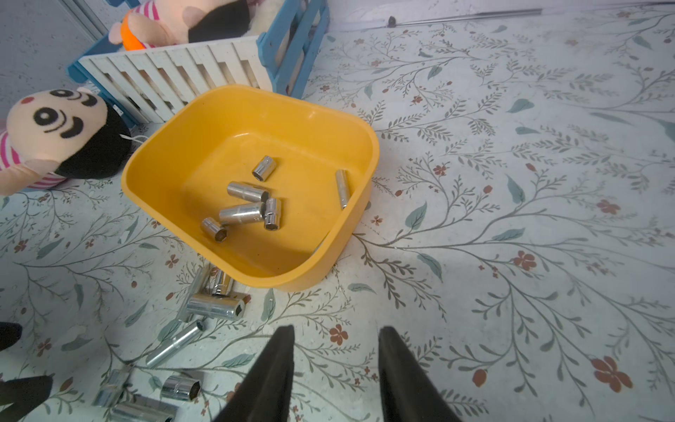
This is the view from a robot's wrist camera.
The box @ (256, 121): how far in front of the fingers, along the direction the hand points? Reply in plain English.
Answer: Counting only the direction the gripper points, the box @ (256, 121) is ahead of the jaw tips by 260 mm.
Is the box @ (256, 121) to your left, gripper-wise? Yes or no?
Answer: yes
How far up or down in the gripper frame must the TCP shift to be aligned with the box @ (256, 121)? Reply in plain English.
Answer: In the tool frame, the up-or-down offset from the tool line to the box @ (256, 121) is 43 mm up.
